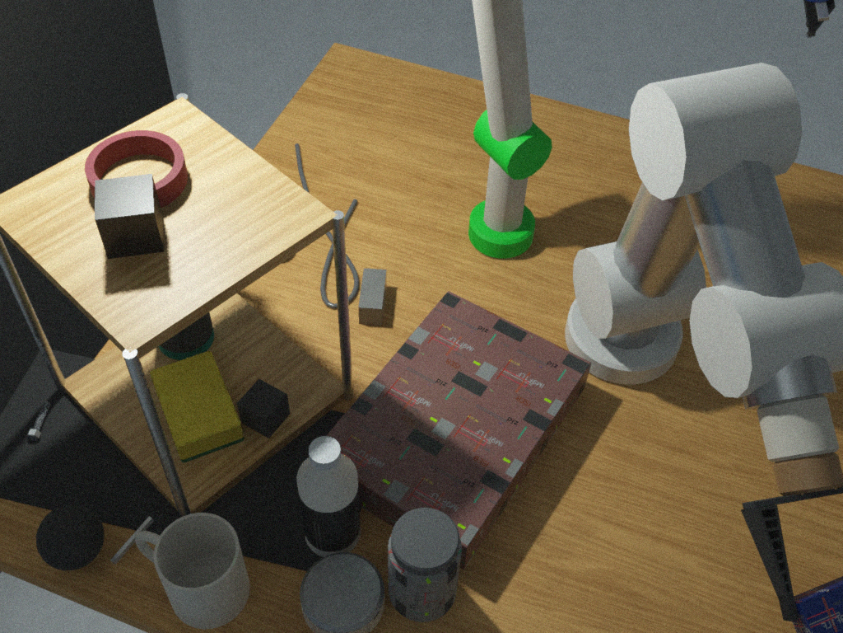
**Question:** How far away does the bottle at x=329, y=499 sit from the point where this was shot? Reply in plain English.
**Answer:** From the lens, the bottle at x=329, y=499 is about 94.1 centimetres away.

**Question:** need distance the box at x=458, y=418 to the bottle at x=329, y=499
Reply in plain English.
**Answer:** The Euclidean distance from the box at x=458, y=418 to the bottle at x=329, y=499 measures 20.6 centimetres.

**Question:** Is the can at x=342, y=594 farther from the camera than the spot at x=195, y=371, or is it the other way around? Reply in plain English.
**Answer:** In terms of distance to the camera, between the can at x=342, y=594 and the spot at x=195, y=371 the larger belongs to the spot at x=195, y=371.

**Question:** how far the block at x=263, y=408 from the can at x=342, y=594
Reply in plain English.
**Answer:** The distance from the block at x=263, y=408 to the can at x=342, y=594 is 23.1 centimetres.

**Question:** How far does the box at x=458, y=418 lie from the point of view of this shot? Reply in plain English.
**Answer:** The box at x=458, y=418 is at a depth of 108.8 centimetres.

**Question:** Compute the norm of the vector from the spot at x=20, y=124 to the spot at x=118, y=441. Reply in plain English.
**Answer:** Straight-line distance, the spot at x=20, y=124 to the spot at x=118, y=441: 63.1 centimetres.

**Question:** Calculate the distance from the spot at x=195, y=371 to the spot at x=466, y=106. Reply in plain English.
**Answer:** Straight-line distance, the spot at x=195, y=371 to the spot at x=466, y=106: 64.5 centimetres.

**Question:** Say the depth of the block at x=263, y=408. Reply in plain English.
**Answer:** The block at x=263, y=408 is at a depth of 108.8 centimetres.

